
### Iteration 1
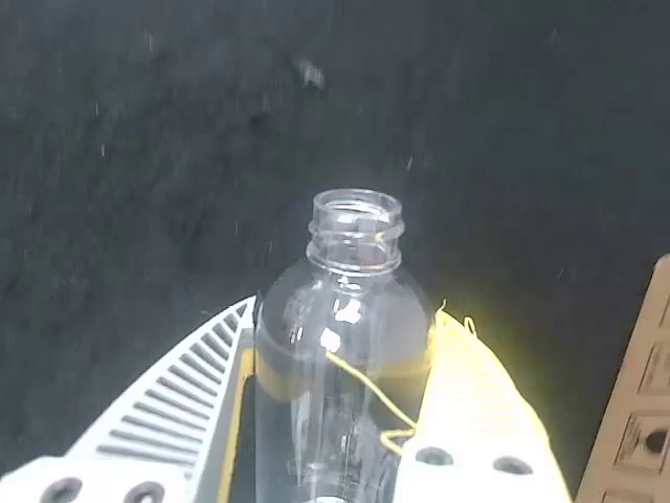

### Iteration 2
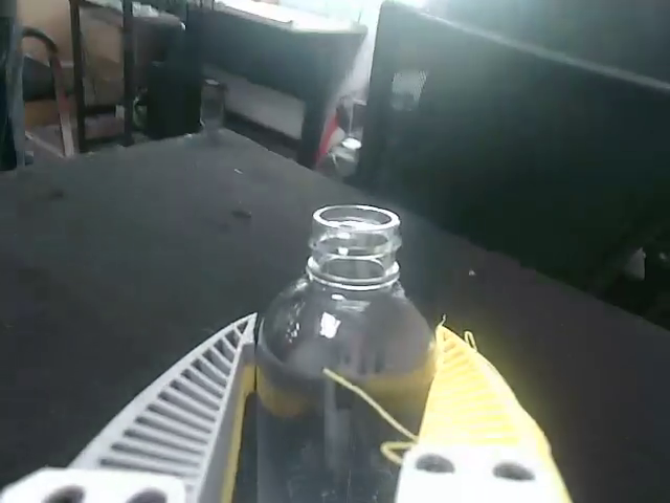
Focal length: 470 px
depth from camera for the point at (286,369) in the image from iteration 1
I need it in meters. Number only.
0.107
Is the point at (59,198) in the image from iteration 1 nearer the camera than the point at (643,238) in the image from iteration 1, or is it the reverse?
point at (59,198) in the image from iteration 1
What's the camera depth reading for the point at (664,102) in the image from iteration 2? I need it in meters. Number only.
0.456
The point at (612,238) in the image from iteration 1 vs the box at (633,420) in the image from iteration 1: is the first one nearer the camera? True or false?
false
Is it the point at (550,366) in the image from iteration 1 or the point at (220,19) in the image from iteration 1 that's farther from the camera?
point at (220,19) in the image from iteration 1
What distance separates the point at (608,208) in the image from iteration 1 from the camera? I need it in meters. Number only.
0.232
